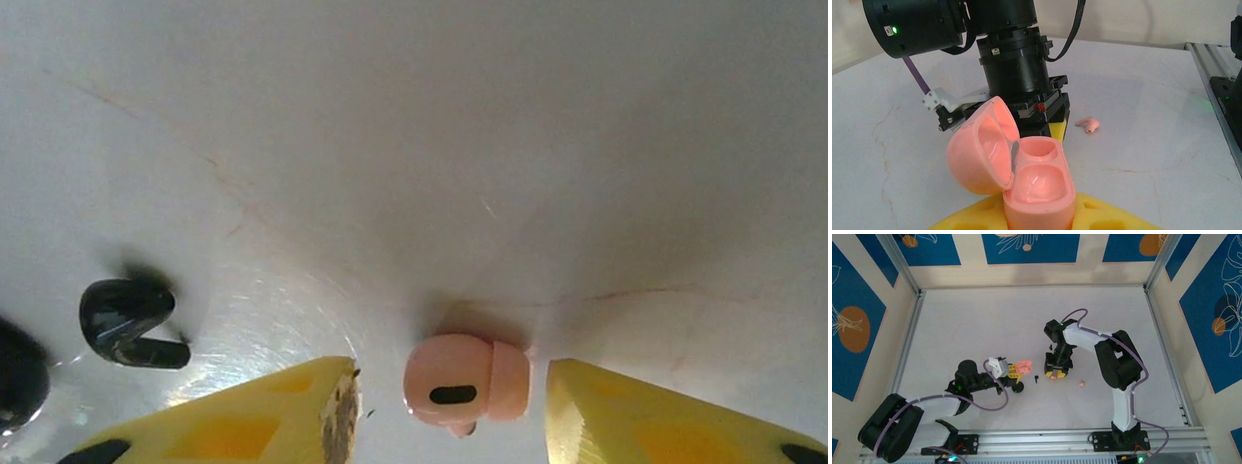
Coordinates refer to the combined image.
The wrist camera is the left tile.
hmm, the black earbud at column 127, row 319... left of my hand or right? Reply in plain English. Left!
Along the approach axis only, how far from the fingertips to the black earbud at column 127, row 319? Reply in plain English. Still 13 millimeters.
